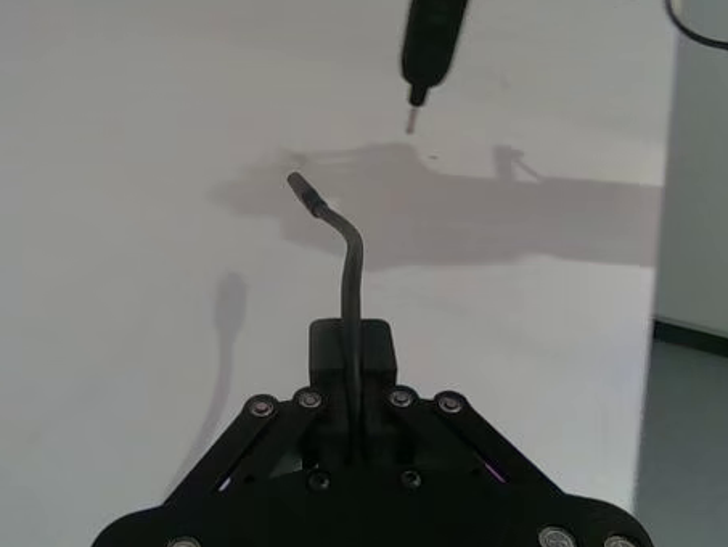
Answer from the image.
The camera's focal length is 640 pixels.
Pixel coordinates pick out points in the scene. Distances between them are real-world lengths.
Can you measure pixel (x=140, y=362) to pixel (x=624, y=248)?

~10.0 inches

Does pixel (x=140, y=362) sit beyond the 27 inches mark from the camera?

no

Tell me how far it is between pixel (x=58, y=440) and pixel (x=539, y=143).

~12.4 inches

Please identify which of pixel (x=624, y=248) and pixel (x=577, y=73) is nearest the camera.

pixel (x=624, y=248)

